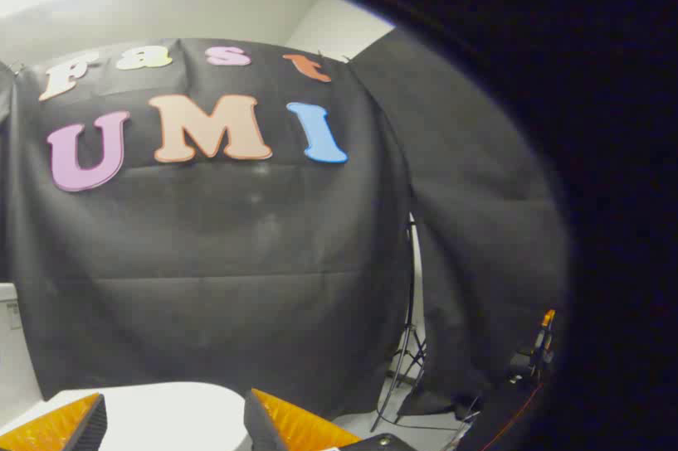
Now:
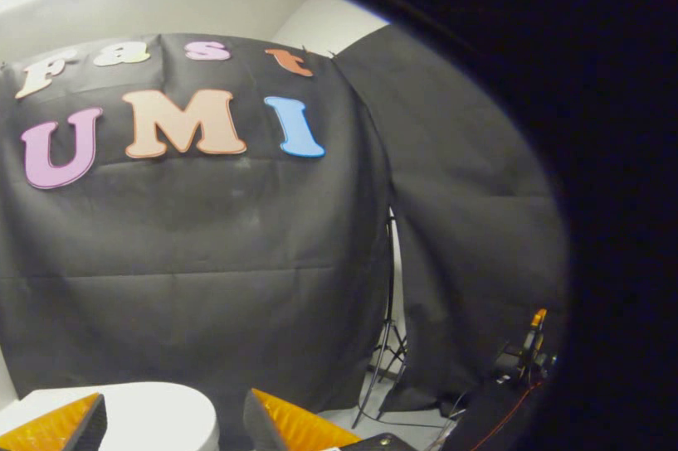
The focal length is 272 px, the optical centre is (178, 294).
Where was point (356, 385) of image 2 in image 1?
[375, 389]
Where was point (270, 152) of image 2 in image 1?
[294, 158]
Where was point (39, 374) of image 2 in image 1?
[65, 374]
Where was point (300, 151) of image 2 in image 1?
[324, 157]
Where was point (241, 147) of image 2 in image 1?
[268, 153]
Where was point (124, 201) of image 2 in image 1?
[153, 205]
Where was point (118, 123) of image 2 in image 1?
[144, 127]
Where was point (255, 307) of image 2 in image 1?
[281, 310]
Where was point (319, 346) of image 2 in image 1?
[341, 350]
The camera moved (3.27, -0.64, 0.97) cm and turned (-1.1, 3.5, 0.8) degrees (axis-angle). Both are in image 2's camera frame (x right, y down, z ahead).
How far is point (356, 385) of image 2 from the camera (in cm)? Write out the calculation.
Same point in image 1: (375, 389)
Lens distortion: too large to triangulate
Estimated depth ≈ 80.1 cm
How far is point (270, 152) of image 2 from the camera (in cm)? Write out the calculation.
Same point in image 1: (294, 158)
Lens distortion: too large to triangulate
Estimated depth ≈ 74.2 cm
